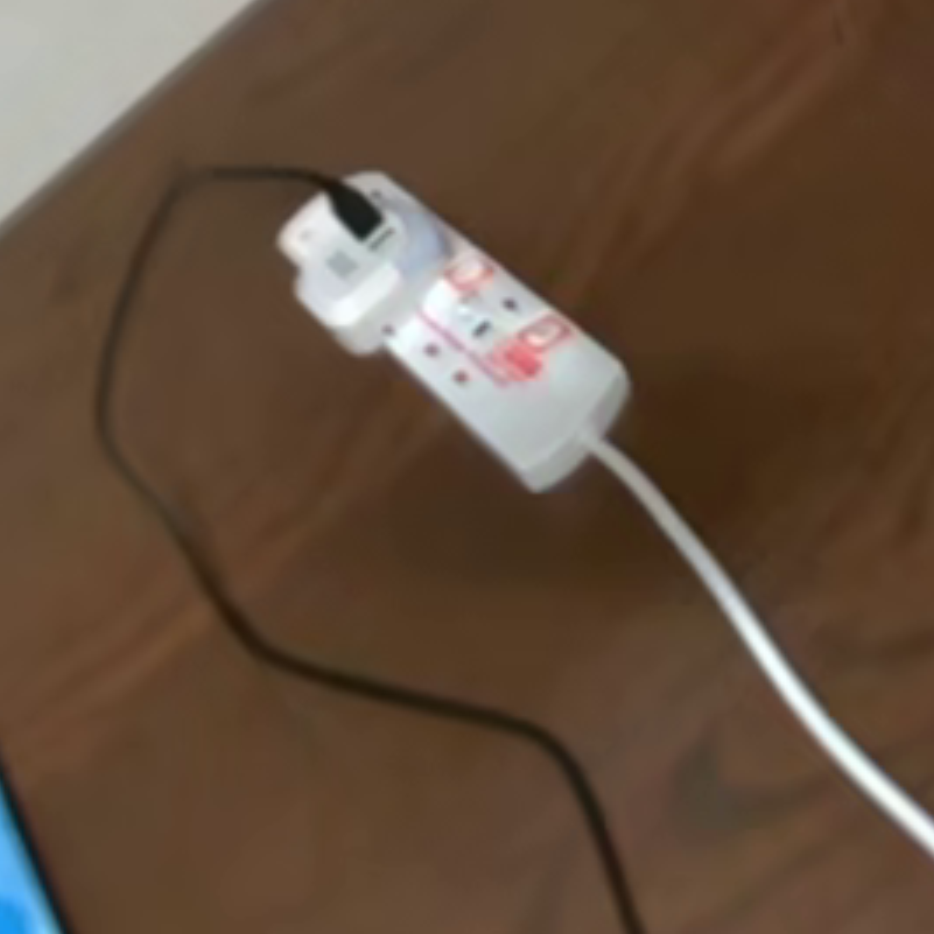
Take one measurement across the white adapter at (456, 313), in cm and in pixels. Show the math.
Real size ≈ 6.4 cm
Edge pixels: (412, 371), (496, 264)
Size in pixels = sqrt((496 - 412)^2 + (371 - 264)^2) = 136 px
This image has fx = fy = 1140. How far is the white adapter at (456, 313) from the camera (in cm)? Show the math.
Distance = focal length * real size / size in pixels = 1140 * 6.4 / 136 = 53.6 cm
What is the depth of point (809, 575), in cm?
42.5
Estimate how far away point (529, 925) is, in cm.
41.0
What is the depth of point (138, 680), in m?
0.528
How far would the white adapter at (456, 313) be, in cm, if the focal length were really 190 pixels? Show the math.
Distance = focal length * real size / size in pixels = 190 * 6.4 / 136 = 8.9 cm
